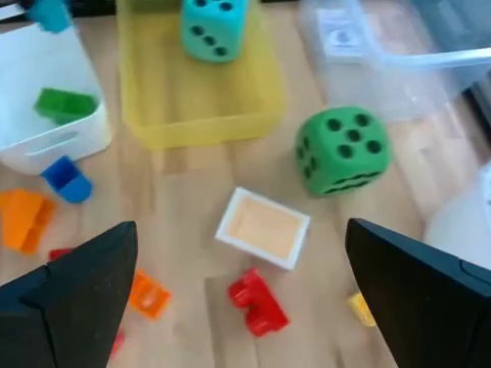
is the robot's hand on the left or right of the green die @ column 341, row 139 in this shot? left
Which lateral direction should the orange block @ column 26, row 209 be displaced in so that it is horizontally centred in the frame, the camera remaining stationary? right
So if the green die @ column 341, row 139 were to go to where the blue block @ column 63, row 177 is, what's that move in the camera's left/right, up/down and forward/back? left by 29.5 cm, then down by 3.9 cm, then forward by 1.1 cm
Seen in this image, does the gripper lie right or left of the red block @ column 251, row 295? left
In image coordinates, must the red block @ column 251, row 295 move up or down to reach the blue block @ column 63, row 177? up
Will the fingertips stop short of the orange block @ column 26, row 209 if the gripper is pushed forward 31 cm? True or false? false
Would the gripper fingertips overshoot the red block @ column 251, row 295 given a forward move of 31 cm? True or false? true
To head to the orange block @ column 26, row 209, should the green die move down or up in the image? down
